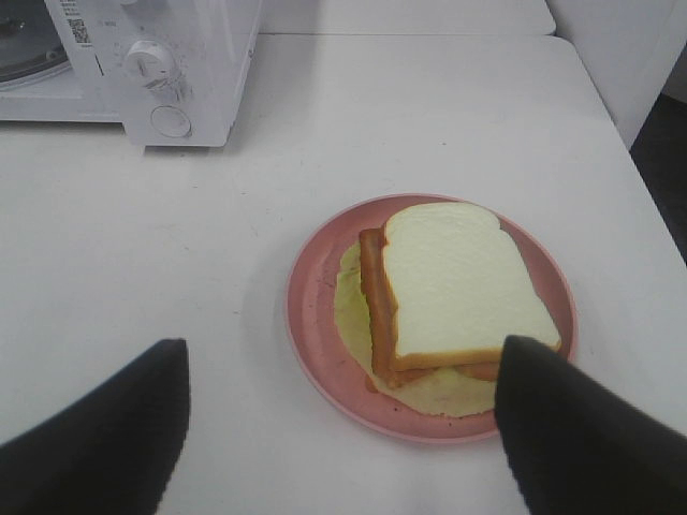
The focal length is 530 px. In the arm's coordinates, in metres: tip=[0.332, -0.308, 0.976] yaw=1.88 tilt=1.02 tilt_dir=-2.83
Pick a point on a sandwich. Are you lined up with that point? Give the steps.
Sandwich: at (462, 283)
Spot straight below the gripper: below the picture
Offset right in the picture ≈ 0.086 m
Offset up in the picture ≈ 0.150 m
Picture right, in the arm's axes = (cos(yaw), sin(yaw)) = (cos(1.88), sin(1.88)) = (-0.304, 0.953)
Picture up, in the arm's axes = (-sin(yaw), cos(yaw)) = (-0.953, -0.304)
Move = offset right * picture right + offset up * picture up = 0.086 * (-0.304, 0.953) + 0.150 * (-0.953, -0.304) = (-0.169, 0.036) m
Goal = tip + move = (0.332, -0.308) + (-0.169, 0.036) = (0.163, -0.272) m
Distance to move = sqrt((-0.169)^2 + 0.036^2) = 0.173 m
Lined up (within 0.02 m)? 0.173 >= 0.02, so no
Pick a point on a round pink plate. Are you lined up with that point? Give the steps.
Round pink plate: at (322, 323)
Spot straight below the gripper: below the picture
Offset right in the picture ≈ -0.011 m
Offset up in the picture ≈ 0.141 m
Picture right, in the arm's axes = (cos(yaw), sin(yaw)) = (cos(1.88), sin(1.88)) = (-0.304, 0.953)
Picture up, in the arm's axes = (-sin(yaw), cos(yaw)) = (-0.953, -0.304)
Move = offset right * picture right + offset up * picture up = -0.011 * (-0.304, 0.953) + 0.141 * (-0.953, -0.304) = (-0.131, -0.053) m
Goal = tip + move = (0.332, -0.308) + (-0.131, -0.053) = (0.201, -0.361) m
Distance to move = sqrt((-0.131)^2 + (-0.053)^2) = 0.141 m
Lined up (within 0.02 m)? 0.141 >= 0.02, so no
